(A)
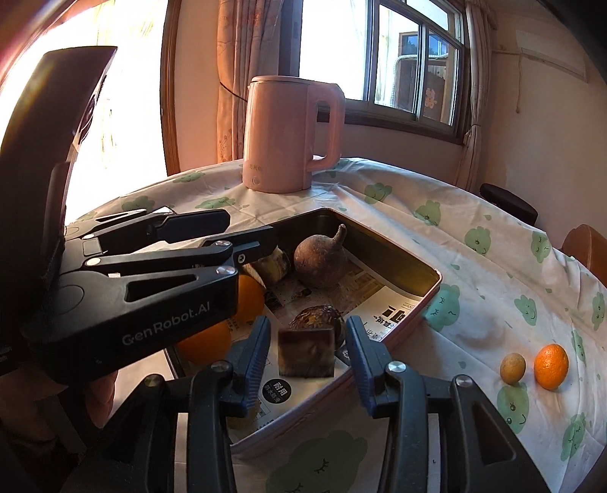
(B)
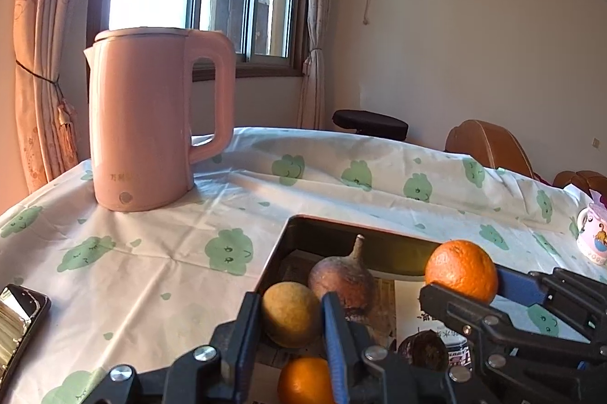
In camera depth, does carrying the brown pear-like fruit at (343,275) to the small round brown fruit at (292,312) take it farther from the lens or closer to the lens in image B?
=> Closer
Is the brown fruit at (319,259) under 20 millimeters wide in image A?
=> Nope
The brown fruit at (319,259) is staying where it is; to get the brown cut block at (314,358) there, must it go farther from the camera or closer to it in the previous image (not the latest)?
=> Farther
